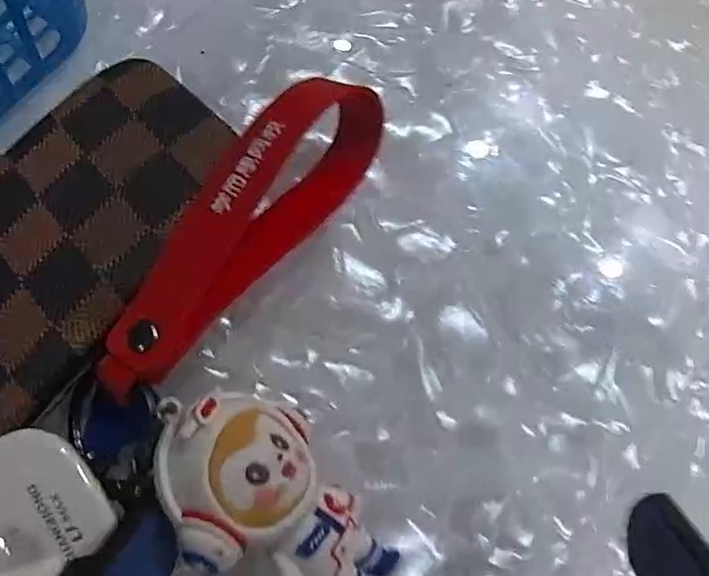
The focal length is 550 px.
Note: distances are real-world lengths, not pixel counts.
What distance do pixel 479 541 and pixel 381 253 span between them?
10.1cm

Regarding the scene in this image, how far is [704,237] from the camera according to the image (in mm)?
202

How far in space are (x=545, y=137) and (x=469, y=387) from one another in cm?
10.5

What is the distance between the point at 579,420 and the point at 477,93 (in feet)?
0.429

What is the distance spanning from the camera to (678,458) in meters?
0.175

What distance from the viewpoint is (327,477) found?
162 mm

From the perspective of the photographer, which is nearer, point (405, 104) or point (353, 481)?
point (353, 481)

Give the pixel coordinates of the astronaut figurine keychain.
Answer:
(267, 502)

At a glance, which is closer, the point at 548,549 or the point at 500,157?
the point at 548,549

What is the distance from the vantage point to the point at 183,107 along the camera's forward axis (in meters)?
0.168

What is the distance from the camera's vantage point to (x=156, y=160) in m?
0.162

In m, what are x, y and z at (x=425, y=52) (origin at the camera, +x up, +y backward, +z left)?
(0.096, -0.206, -0.027)

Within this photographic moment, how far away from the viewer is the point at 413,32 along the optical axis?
20.9cm

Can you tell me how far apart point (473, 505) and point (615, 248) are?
111 millimetres

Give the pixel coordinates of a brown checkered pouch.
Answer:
(44, 253)

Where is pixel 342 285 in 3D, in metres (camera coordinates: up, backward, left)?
(0.001, -0.178, 0.004)

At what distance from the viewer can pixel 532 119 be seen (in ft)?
0.669

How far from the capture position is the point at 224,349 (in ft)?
0.553
